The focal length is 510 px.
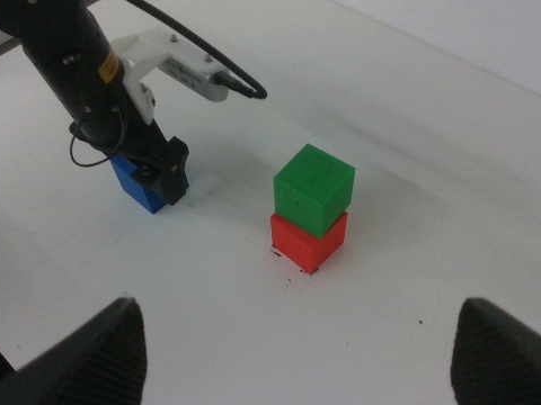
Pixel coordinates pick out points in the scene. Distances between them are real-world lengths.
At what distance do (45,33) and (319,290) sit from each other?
302mm

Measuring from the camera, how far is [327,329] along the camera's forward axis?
1.465 ft

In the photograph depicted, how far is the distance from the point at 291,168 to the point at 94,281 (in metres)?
0.22

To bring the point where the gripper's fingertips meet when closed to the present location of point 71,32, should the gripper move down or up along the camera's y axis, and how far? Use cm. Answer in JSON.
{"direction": "up", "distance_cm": 14.3}

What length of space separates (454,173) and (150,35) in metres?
0.34

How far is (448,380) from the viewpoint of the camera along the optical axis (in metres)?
0.42

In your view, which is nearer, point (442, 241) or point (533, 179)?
point (442, 241)

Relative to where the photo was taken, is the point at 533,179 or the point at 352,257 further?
the point at 533,179

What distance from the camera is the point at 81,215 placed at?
531 mm

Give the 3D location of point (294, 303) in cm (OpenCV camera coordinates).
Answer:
(2.2, 9.1, 46.2)

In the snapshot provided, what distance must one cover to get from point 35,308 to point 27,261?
0.05 metres

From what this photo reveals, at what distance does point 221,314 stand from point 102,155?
247 millimetres

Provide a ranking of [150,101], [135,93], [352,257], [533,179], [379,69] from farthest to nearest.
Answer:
[379,69]
[533,179]
[352,257]
[150,101]
[135,93]

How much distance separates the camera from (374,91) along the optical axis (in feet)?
2.03

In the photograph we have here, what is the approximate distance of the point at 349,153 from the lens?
1.844 ft

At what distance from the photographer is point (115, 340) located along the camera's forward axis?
0.321 feet

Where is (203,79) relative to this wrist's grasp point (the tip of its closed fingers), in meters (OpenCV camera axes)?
(-0.062, -0.132, 0.299)

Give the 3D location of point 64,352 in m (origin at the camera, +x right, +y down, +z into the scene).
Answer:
(-0.035, 0.026, 0.088)

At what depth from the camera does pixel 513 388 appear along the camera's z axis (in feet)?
0.31

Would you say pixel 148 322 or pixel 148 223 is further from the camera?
pixel 148 223

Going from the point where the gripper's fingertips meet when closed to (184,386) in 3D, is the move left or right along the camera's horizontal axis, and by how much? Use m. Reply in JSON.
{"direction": "left", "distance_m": 0.078}

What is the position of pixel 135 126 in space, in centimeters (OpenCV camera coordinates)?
(-11.3, -6.4, 43.0)

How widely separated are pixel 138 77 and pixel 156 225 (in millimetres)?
165

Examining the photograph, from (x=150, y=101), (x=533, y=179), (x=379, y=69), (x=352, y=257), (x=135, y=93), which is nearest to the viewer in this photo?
(x=135, y=93)

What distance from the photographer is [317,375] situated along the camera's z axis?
424 millimetres

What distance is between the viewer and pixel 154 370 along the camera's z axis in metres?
0.43

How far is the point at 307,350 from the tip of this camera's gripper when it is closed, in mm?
333
